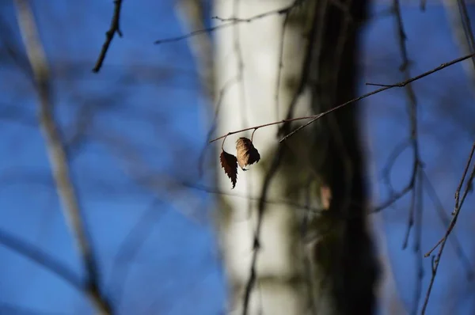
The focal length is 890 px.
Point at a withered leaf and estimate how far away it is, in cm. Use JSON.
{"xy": [229, 166], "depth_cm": 82.9}
